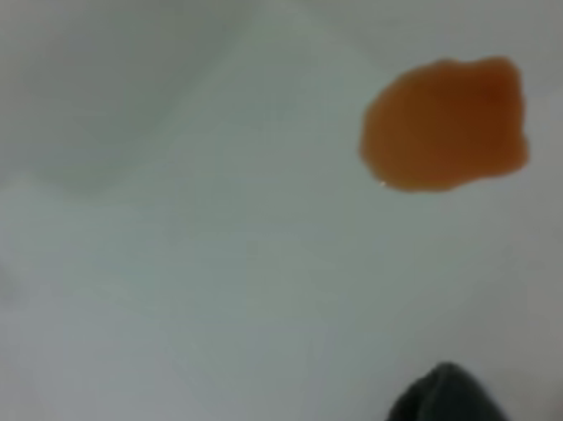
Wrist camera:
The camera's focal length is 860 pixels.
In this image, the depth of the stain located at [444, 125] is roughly 0.250 m.
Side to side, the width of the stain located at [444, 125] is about 0.045 m.
